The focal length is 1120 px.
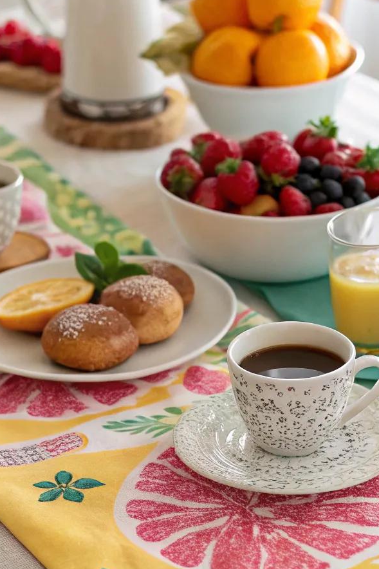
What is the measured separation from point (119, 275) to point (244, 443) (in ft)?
0.86

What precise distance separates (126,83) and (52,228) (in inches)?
11.9

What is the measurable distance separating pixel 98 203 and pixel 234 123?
19 centimetres

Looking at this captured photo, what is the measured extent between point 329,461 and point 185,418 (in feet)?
0.40

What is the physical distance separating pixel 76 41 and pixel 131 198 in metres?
0.25

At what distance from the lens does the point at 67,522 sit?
78 centimetres

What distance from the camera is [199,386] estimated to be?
37.2 inches

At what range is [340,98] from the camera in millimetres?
1393

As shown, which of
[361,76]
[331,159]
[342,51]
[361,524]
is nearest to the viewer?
[361,524]

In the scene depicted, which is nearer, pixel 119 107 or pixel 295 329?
pixel 295 329

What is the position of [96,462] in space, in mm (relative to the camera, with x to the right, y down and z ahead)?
(-70, 134, 849)

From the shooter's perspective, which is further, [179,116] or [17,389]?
[179,116]

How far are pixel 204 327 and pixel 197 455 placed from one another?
0.22 meters

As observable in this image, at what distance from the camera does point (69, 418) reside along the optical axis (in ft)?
2.99

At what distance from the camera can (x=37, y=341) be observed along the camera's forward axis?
101 centimetres

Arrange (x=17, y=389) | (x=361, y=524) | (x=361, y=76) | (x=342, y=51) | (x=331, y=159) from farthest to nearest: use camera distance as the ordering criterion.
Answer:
1. (x=361, y=76)
2. (x=342, y=51)
3. (x=331, y=159)
4. (x=17, y=389)
5. (x=361, y=524)

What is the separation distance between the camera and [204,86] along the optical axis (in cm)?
135

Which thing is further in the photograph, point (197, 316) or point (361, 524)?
point (197, 316)

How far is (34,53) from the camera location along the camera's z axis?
65.2 inches

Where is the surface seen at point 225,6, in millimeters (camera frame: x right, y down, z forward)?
(44, -335, 1355)

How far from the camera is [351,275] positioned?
1.00 m

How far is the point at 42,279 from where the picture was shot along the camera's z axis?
1106 mm

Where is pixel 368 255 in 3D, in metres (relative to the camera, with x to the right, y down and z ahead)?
(0.16, -0.03, 1.01)
